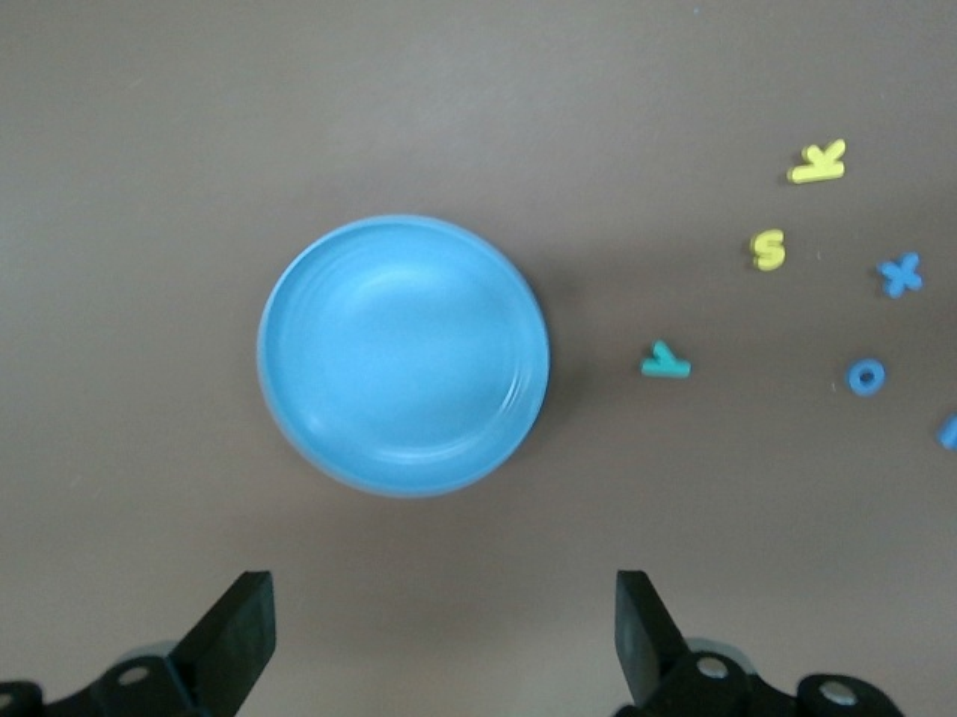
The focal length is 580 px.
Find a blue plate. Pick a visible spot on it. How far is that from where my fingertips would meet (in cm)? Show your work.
Where the fingertips would meet: pixel (446, 583), depth ≈ 16.4 cm
Blue plate: pixel (404, 336), depth ≈ 40.9 cm
Forward = object depth - fingertip depth = 40.9 - 16.4 = 24.5 cm
Right of the fingertips ≈ -4.5 cm
Down from the fingertips ≈ -8.2 cm
Distance = √(forward² + right² + down²) = √(24.5² + (-4.5)² + (-8.2)²) = 26.2 cm
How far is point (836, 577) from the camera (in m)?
0.47
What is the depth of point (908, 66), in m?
0.36
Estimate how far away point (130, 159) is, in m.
0.38
